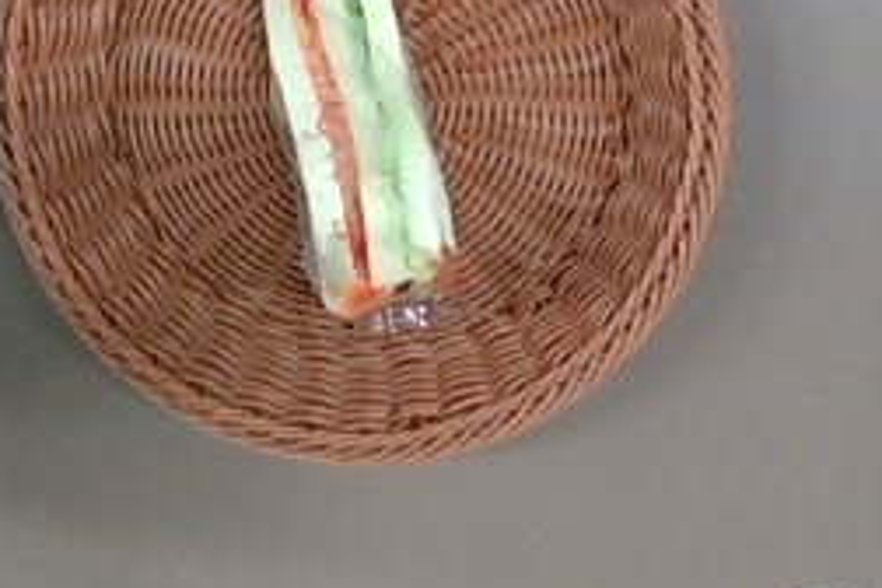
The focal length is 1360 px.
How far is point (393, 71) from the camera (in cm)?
51.7
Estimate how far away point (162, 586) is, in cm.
63.0
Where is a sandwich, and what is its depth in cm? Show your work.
Location: (379, 229)
Opposite edges: (293, 144), (420, 120)
Apparent span = √((420 − 293)² + (144 − 120)²) = 129 px
True span ≈ 4.8 cm
Distance from the camera = focal length × true span / apparent span = 1360 × 4.8 / 129 = 50.6 cm
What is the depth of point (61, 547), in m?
0.628
